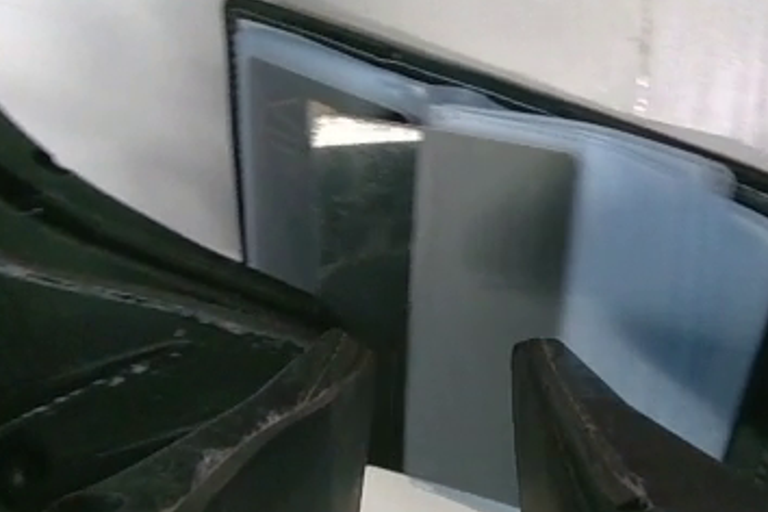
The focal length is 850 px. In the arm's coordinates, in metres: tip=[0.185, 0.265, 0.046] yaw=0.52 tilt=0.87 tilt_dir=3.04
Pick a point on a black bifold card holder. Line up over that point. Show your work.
Black bifold card holder: at (467, 211)
Spot straight below the gripper: (538, 298)
Error right in the image ~ -0.017 m
Error up in the image ~ 0.014 m
Image right, in the arm's axes = (cos(yaw), sin(yaw)) = (cos(0.52), sin(0.52)) = (0.868, 0.497)
Image up, in the arm's axes = (-sin(yaw), cos(yaw)) = (-0.497, 0.868)
Move = error right * image right + error up * image up = -0.017 * (0.868, 0.497) + 0.014 * (-0.497, 0.868) = (-0.022, 0.004) m
Goal = tip + move = (0.185, 0.265) + (-0.022, 0.004) = (0.163, 0.269) m
Length of the move = sqrt((-0.022)**2 + 0.004**2) = 0.022 m
Lined up already (within 0.02 m)? 0.022 >= 0.02, so no
